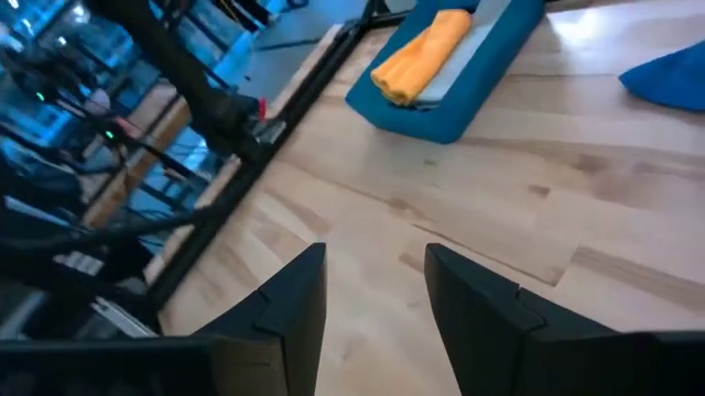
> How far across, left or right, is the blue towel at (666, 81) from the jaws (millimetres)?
right by 273
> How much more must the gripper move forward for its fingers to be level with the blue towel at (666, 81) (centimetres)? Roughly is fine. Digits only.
24
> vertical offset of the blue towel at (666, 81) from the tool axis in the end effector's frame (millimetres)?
up by 40
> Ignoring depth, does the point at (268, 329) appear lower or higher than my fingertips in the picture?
lower
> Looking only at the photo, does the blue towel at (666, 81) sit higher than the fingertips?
yes
